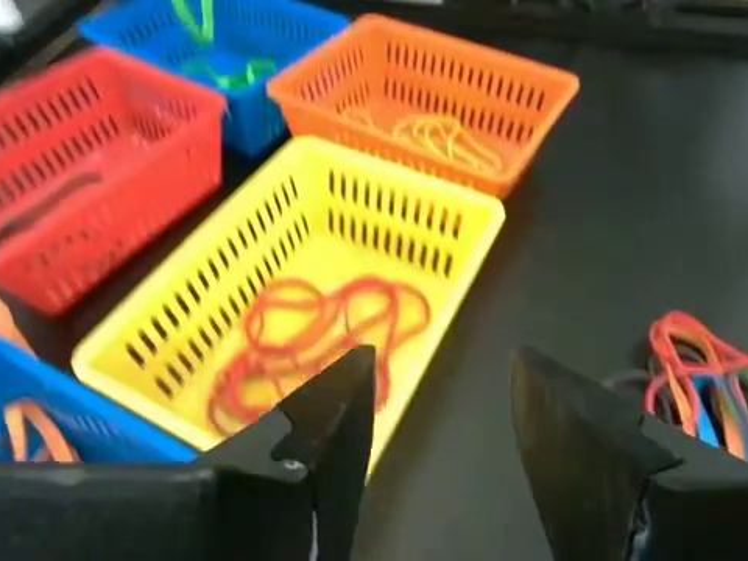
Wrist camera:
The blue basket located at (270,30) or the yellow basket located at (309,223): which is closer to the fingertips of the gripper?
yellow basket

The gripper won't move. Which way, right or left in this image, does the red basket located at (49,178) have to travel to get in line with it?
right

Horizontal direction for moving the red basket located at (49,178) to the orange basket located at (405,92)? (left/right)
right

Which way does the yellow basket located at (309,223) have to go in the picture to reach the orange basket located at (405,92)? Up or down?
up

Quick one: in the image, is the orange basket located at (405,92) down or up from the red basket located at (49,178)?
up

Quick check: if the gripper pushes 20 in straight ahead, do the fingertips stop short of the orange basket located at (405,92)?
No

